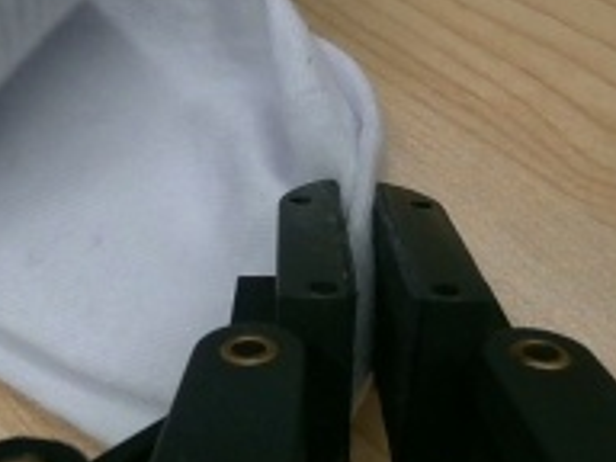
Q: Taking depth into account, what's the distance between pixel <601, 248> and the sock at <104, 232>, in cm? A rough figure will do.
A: ~9cm.
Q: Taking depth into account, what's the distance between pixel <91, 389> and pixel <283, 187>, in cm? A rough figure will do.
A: ~4cm.
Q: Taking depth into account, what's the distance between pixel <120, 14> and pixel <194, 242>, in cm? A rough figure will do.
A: ~6cm.
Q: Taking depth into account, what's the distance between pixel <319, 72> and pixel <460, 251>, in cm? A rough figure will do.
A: ~6cm.
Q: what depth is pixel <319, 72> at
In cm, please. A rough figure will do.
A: ~13cm.
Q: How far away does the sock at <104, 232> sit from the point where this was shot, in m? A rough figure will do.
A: ~0.11m.
